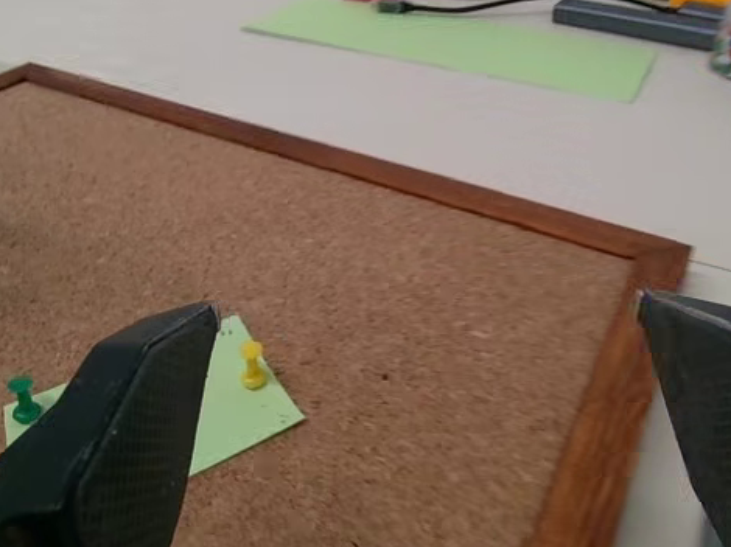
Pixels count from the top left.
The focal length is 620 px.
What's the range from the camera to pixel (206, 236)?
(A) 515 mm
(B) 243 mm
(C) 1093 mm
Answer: B
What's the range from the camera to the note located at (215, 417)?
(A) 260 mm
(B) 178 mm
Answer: B
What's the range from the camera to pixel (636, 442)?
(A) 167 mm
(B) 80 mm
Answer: A
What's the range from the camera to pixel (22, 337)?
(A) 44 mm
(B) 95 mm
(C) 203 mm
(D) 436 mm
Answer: C
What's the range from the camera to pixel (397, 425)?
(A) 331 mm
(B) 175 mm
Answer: B
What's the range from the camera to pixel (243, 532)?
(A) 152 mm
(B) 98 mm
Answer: A
